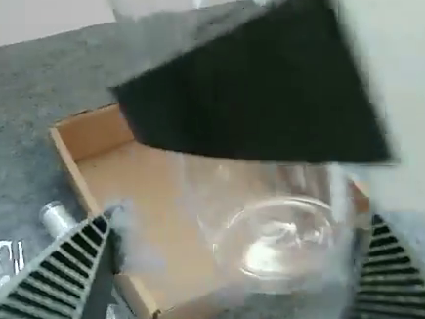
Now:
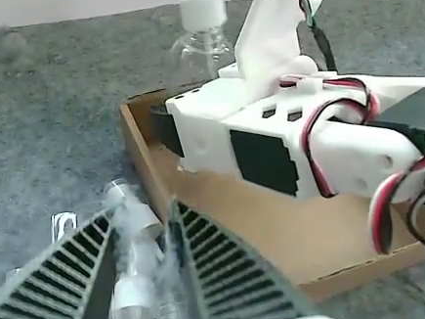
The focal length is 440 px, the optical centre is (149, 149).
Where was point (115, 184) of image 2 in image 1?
[50, 207]
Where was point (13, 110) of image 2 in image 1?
out of view
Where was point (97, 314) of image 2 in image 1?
on the gripper
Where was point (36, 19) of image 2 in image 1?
out of view
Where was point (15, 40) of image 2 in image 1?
out of view
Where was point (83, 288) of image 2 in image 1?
on the gripper
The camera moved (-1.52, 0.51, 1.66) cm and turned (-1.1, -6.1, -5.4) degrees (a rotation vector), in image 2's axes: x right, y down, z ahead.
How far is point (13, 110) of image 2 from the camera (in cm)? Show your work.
Match in image 1: out of view, so can't triangulate
Depth ≈ 34.8 cm
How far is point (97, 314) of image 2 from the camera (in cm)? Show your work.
Match in image 1: it moves with the camera, so can't triangulate
Depth ≈ 10.3 cm
